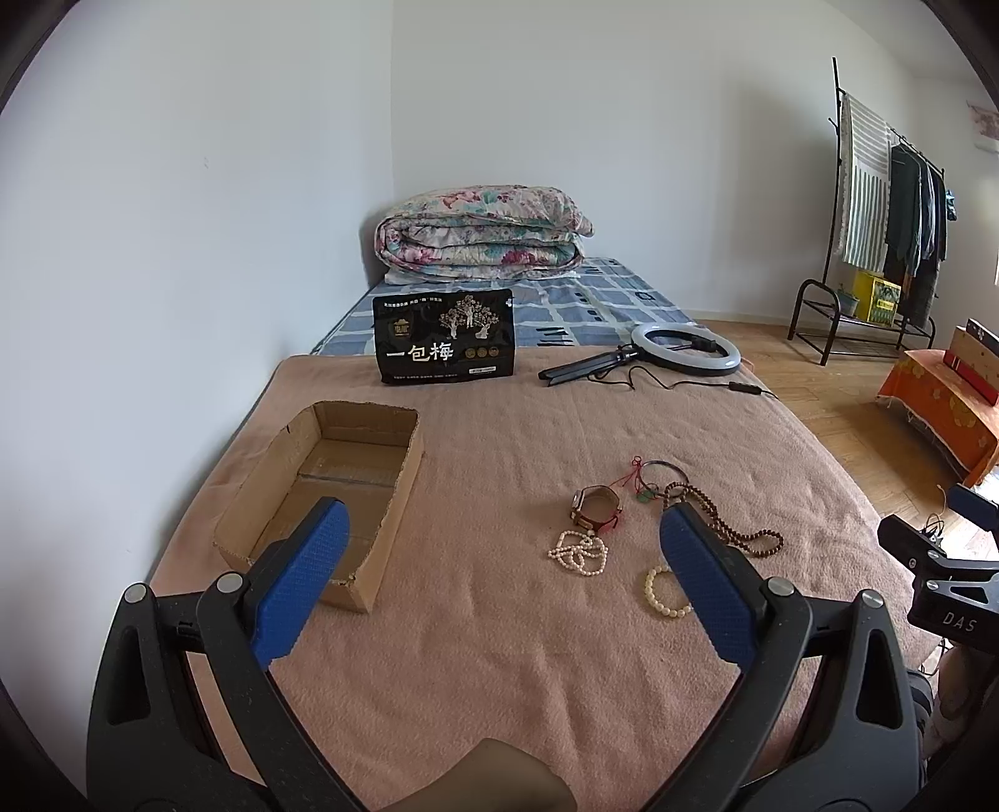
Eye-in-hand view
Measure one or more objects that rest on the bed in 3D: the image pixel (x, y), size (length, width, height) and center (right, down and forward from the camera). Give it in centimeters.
1. brown wristwatch: [594, 508]; [6.1, 5.1, 2.0]; [10.6, 11.4, 40.5] cm

